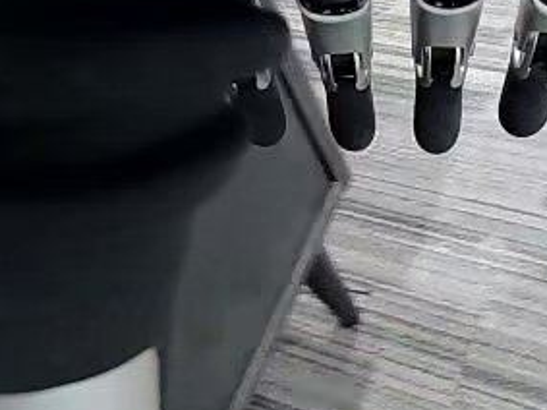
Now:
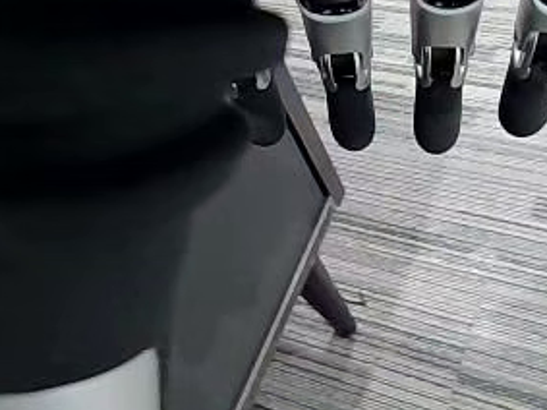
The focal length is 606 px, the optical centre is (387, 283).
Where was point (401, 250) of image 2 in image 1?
[407, 239]
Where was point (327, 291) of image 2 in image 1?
[331, 280]
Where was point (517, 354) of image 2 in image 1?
[523, 347]
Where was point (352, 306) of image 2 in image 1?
[356, 296]
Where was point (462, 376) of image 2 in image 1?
[468, 368]
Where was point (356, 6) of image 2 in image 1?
on the gripper
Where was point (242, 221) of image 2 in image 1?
[240, 209]
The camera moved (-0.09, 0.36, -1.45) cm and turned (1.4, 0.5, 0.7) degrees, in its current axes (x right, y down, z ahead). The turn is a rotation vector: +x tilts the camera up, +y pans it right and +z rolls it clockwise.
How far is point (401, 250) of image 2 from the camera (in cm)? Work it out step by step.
Same point in image 1: (407, 239)
Lens distortion: small
Corrected for the turn = (407, 239) rotated by (-1.4, -0.5, -0.7) degrees = (401, 254)
Disparity in y = 254 - 250 = 4 px, too small to triangulate
Depth by eye ≈ 67.8 cm
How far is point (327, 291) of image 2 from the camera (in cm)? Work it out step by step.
Same point in image 1: (331, 280)
Lens distortion: small
Corrected for the turn = (331, 280) rotated by (-1.4, -0.5, -0.7) degrees = (326, 296)
Disparity in y = 296 - 291 = 5 px, too small to triangulate
Depth by eye ≈ 55.2 cm
